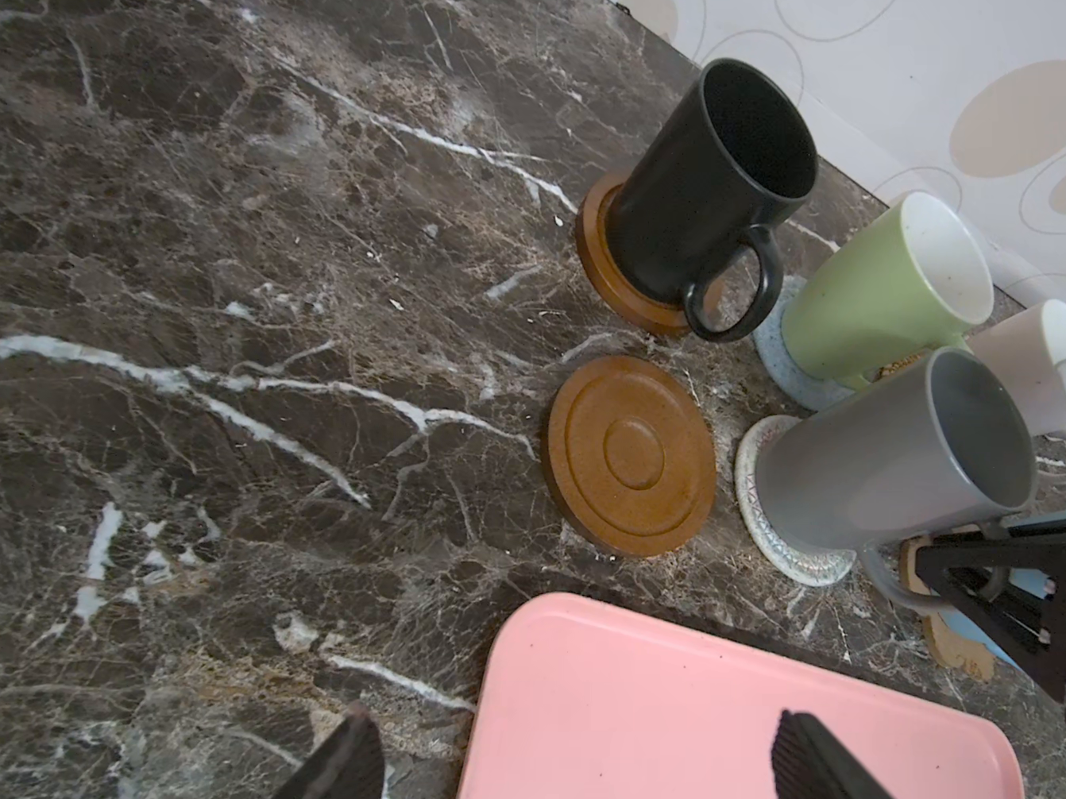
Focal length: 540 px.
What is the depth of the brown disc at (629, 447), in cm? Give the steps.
Real span ≈ 10.7 cm
Opposite edges: (629, 357), (629, 553)
Span in the image = 553 − 357 = 196 px
Distance = focal length × real span / span in the image = 540 × 10.7 / 196 = 29.5 cm
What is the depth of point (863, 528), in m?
0.290
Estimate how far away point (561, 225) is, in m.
0.336
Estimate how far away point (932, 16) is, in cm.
43.9
